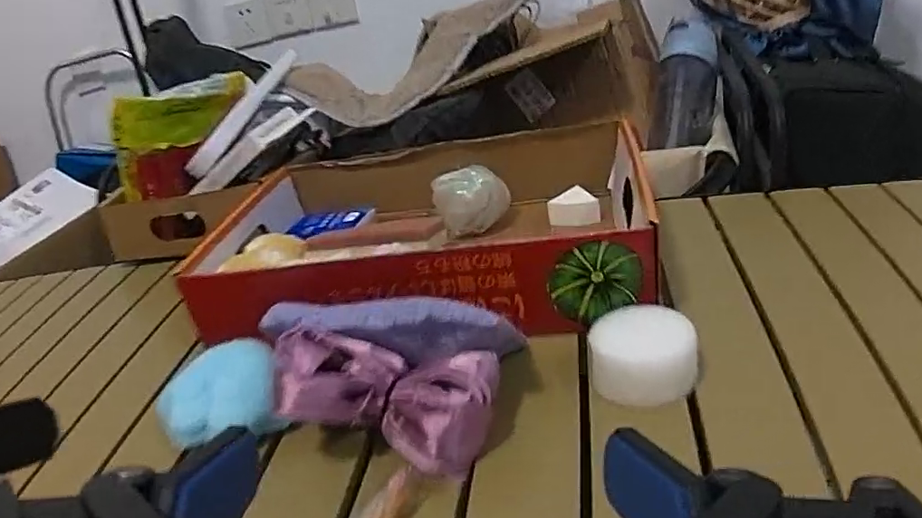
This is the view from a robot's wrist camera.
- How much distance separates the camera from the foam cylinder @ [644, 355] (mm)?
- 327 mm, roughly.
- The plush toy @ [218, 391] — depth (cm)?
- Roughly 37.1 cm from the viewpoint.
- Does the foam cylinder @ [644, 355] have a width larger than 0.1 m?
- nope
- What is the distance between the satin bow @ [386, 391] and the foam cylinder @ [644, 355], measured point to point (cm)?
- 13.3 cm
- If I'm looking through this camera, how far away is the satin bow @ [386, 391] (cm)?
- The depth is 34.6 cm.
